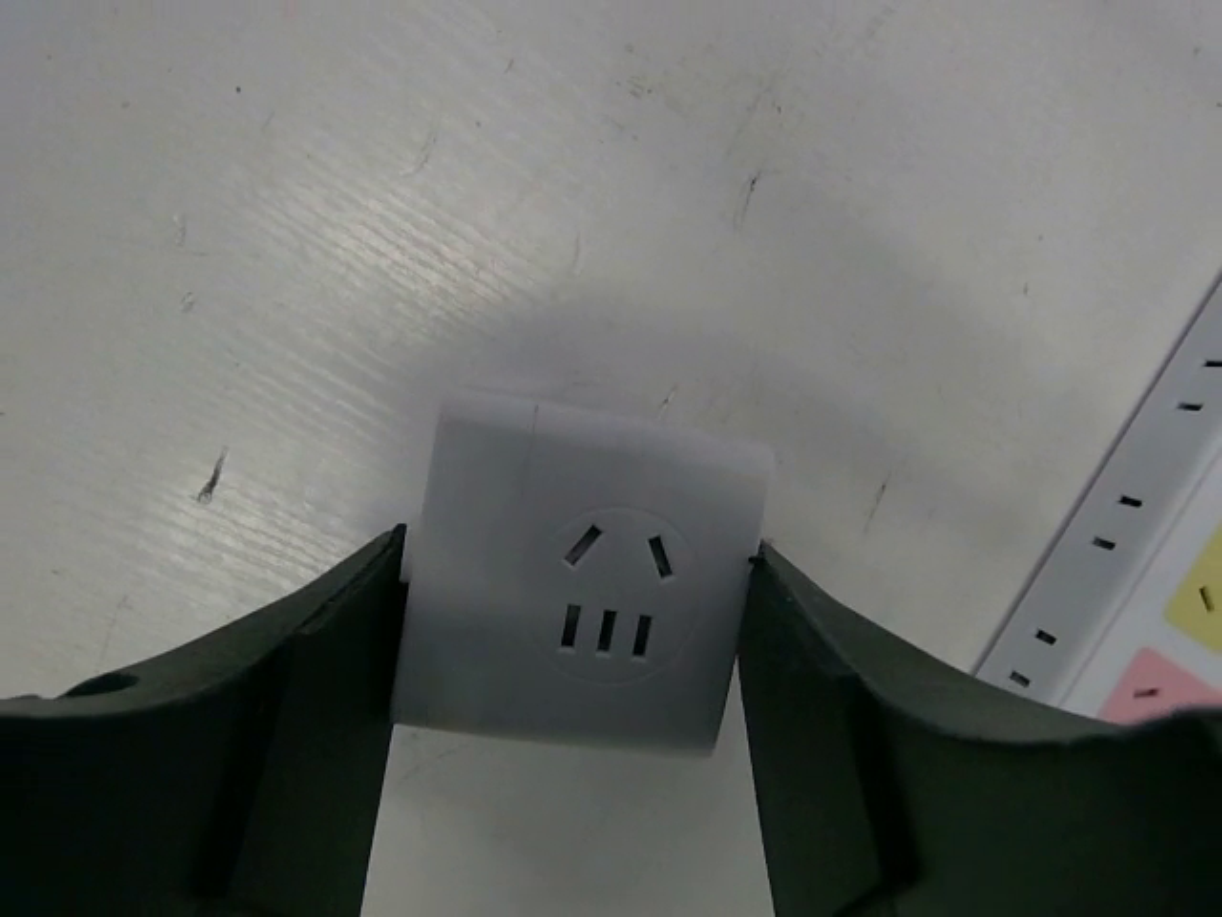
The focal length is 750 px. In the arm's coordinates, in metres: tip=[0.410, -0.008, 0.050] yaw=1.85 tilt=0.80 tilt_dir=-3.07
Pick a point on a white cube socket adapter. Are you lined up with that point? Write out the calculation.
White cube socket adapter: pixel (583, 583)
Spot straight below the gripper: (578, 552)
Offset right in the picture ≈ -0.002 m
Offset up in the picture ≈ 0.000 m
Picture right, in the arm's axes = (cos(yaw), sin(yaw)) = (cos(1.85), sin(1.85)) = (-0.276, 0.961)
Picture up, in the arm's axes = (-sin(yaw), cos(yaw)) = (-0.961, -0.276)
Move = offset right * picture right + offset up * picture up = -0.002 * (-0.276, 0.961) + 0.000 * (-0.961, -0.276) = (0.001, -0.002) m
Goal = tip + move = (0.410, -0.008) + (0.001, -0.002) = (0.411, -0.010) m
Distance to move = sqrt(0.001^2 + (-0.002)^2) = 0.002 m
Lined up (within 0.02 m)? 0.002 < 0.02, so yes
